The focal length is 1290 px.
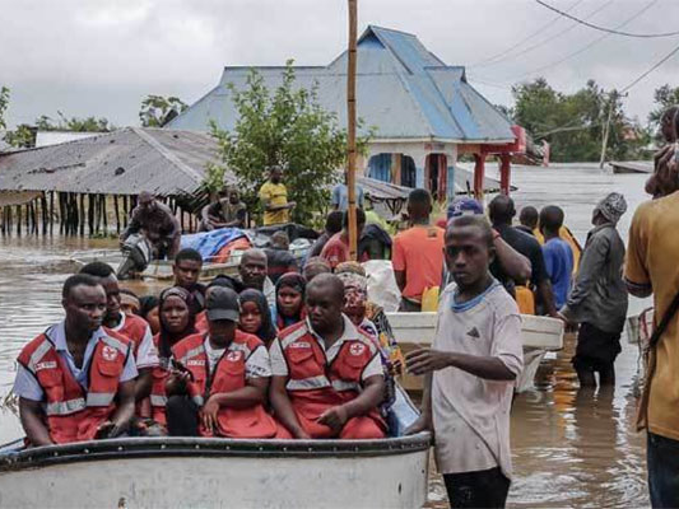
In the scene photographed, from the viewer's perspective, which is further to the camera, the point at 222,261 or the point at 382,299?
the point at 222,261

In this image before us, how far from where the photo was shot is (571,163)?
7656cm

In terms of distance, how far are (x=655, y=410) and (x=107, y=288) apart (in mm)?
3631

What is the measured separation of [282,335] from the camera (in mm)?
6115

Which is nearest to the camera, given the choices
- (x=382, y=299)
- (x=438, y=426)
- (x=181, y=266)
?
(x=438, y=426)

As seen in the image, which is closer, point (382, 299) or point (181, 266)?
point (181, 266)

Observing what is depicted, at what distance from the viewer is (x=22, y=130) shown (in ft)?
159

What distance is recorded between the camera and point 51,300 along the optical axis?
19.7m

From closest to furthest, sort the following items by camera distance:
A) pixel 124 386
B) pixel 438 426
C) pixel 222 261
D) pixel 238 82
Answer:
pixel 438 426
pixel 124 386
pixel 222 261
pixel 238 82

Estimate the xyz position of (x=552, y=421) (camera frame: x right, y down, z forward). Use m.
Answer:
(1.70, 1.34, 10.30)

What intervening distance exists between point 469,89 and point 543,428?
1114 inches

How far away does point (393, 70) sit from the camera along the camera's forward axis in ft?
112

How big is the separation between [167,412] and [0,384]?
5.93 m

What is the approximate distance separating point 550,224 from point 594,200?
34.1 m

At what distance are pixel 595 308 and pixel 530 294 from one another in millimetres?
679

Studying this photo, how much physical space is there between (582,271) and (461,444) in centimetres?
578

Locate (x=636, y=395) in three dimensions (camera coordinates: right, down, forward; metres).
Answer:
(2.55, 1.21, 11.07)

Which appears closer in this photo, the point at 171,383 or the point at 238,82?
the point at 171,383

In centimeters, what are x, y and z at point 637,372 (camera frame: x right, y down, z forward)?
(289, 114, 1250)

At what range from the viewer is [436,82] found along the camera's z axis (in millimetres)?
36424

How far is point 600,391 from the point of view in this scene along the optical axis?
449 inches

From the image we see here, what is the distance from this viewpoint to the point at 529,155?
163 ft

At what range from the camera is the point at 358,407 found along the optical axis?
6004 mm
